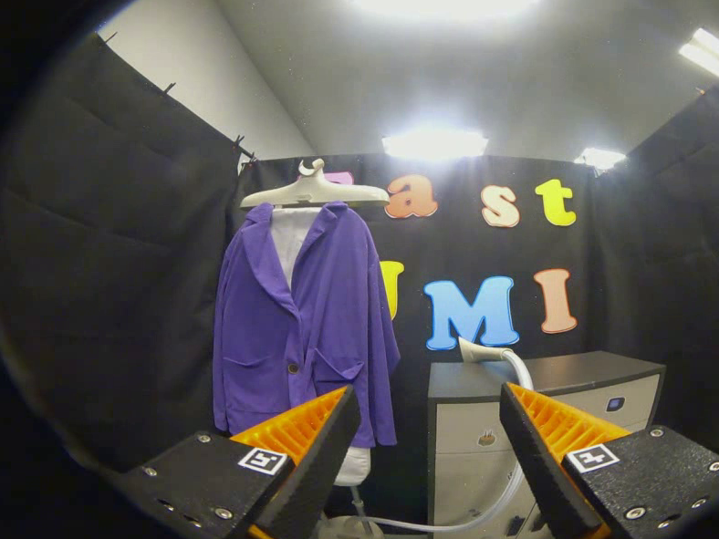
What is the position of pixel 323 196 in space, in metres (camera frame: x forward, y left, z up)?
(0.691, 0.091, 0.196)

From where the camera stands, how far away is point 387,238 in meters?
1.216

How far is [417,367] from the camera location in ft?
3.375

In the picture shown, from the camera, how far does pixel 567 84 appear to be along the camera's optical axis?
1.685m

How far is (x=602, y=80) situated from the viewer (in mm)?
1426

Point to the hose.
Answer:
[514,485]

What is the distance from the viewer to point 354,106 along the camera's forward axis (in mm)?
2753

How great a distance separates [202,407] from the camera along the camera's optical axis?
0.936m

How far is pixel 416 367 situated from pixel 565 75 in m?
2.840

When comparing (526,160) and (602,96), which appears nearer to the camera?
(526,160)

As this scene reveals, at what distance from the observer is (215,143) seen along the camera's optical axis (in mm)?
1257

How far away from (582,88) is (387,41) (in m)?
1.834

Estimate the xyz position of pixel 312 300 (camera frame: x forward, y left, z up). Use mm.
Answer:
(580, 94, -69)

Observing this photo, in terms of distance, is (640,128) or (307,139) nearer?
(640,128)

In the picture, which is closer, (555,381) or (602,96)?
(555,381)

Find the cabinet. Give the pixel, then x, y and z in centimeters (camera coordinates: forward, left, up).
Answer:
(557, 378), at (47.1, -38.3, -26.3)

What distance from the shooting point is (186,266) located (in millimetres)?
1071

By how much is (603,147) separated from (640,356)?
3.330 m

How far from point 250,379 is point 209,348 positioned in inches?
25.55

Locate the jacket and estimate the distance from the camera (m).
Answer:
[303,323], 0.565 m
